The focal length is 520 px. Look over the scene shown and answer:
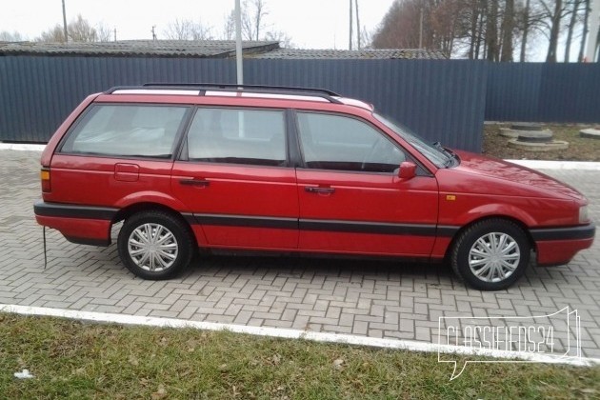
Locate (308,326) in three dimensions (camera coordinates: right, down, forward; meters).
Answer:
(0.06, 0.97, 3.96)

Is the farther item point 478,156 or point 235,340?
point 478,156

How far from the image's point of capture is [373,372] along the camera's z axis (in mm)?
3291

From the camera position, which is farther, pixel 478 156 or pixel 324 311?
pixel 478 156

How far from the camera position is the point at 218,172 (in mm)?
4578

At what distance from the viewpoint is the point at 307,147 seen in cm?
459

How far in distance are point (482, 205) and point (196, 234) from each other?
8.33 ft

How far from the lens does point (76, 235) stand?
15.8 feet

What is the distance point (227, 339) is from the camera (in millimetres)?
3658

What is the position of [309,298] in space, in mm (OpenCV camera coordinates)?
(78, 851, 4457)

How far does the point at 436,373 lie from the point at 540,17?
25237mm

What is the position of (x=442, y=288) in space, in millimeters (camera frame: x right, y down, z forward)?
(1286, 796, 4664)

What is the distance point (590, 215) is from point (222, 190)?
5.45 metres

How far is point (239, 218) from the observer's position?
4.62 m

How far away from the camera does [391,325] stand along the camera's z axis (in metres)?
3.98

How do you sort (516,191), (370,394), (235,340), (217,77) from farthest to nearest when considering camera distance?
(217,77) → (516,191) → (235,340) → (370,394)

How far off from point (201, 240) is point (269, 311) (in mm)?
1009

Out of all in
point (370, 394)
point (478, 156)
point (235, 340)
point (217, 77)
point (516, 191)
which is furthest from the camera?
point (217, 77)

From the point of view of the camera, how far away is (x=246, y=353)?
3484 millimetres

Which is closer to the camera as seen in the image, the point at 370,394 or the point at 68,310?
the point at 370,394

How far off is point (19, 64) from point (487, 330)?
42.2 ft

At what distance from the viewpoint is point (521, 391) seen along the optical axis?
3119mm

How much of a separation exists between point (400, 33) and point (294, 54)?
33.4 meters
